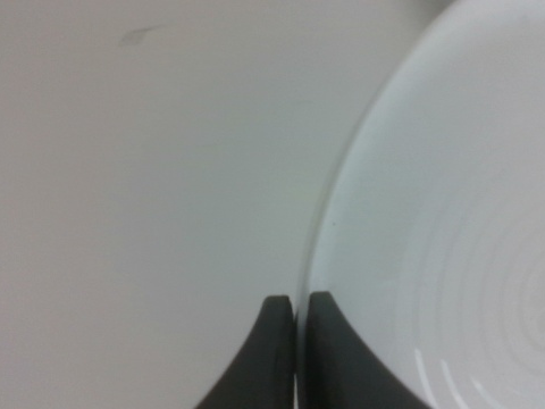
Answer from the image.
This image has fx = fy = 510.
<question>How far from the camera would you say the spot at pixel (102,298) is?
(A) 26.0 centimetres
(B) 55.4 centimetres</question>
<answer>A</answer>
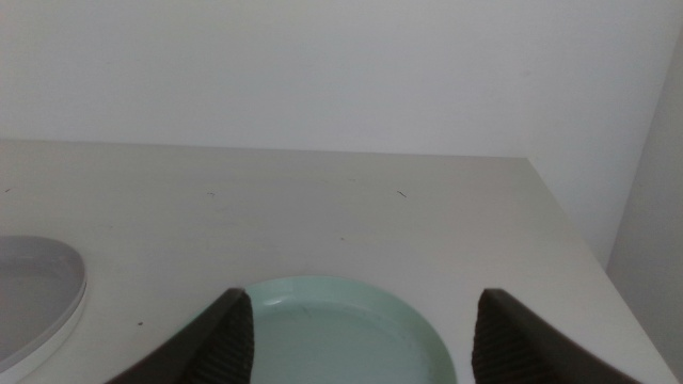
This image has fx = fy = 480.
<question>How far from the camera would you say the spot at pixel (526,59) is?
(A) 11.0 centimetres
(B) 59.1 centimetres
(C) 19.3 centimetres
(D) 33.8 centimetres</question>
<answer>B</answer>
